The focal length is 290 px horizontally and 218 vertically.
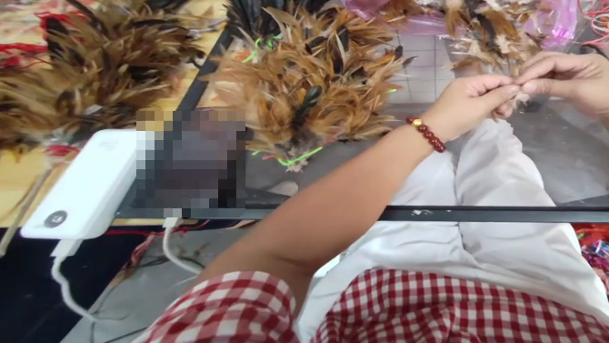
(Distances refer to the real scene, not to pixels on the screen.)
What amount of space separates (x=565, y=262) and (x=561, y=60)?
0.36 meters

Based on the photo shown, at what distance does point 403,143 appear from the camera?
0.852 feet

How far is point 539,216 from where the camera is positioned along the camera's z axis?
25.1cm

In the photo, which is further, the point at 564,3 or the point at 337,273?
the point at 337,273

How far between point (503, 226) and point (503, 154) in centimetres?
15.1

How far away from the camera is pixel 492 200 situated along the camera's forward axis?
1.411 ft

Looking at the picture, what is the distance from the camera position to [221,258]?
0.28 metres

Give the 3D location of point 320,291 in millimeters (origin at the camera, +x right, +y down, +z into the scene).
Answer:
(32, 217, 494)

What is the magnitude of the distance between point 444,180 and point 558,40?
1.209 ft

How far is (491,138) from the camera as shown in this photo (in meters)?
0.47

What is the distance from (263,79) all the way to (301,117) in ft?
0.33

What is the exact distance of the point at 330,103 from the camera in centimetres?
33.2

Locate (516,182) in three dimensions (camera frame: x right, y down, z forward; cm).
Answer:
(33.0, 4.0, 40.7)

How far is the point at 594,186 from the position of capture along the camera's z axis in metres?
0.80

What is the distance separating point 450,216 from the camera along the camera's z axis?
284mm

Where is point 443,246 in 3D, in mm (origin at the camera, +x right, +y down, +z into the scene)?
(207, 159, 450)

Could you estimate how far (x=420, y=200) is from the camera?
49.9 centimetres

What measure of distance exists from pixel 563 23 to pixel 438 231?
0.46 meters

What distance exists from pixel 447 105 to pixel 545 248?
1.070ft
